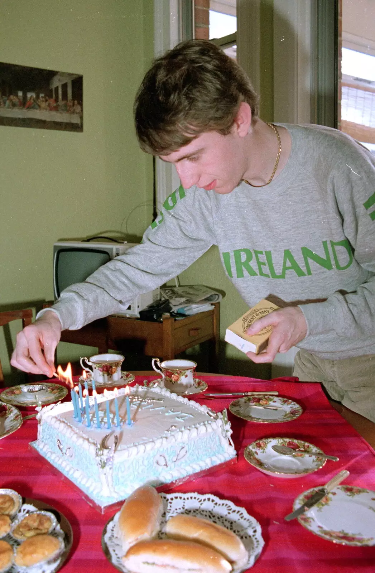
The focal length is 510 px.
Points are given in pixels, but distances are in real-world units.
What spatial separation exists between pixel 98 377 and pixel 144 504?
0.82 metres

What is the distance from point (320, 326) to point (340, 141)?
52 centimetres

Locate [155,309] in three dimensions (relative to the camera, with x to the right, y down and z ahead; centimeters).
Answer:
(-18, 13, 285)

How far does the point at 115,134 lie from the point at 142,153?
251mm

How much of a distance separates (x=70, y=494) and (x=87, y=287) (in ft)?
2.38

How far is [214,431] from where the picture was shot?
3.71 ft

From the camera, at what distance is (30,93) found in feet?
10.2

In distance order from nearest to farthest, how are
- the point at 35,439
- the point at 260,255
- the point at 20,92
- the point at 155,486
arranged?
the point at 155,486 < the point at 35,439 < the point at 260,255 < the point at 20,92

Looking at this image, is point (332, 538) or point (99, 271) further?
point (99, 271)

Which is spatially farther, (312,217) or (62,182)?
(62,182)

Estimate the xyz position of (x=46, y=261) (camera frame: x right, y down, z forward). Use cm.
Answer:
(-92, -16, 333)

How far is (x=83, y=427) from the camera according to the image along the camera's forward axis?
1.14m

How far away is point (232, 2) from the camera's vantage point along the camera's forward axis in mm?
3027

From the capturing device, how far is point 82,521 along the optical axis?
913mm

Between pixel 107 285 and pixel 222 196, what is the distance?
47 centimetres

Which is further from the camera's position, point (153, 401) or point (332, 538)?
point (153, 401)

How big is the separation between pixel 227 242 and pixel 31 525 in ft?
3.30

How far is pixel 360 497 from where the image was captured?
947 millimetres

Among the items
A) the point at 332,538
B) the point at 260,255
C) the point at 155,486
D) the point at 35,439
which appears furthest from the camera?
the point at 260,255

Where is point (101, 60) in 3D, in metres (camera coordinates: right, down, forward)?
(-0.58, -1.52, 3.42)

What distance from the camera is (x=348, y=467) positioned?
3.58 feet

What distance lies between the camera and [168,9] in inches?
133

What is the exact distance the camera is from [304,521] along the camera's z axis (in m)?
0.88
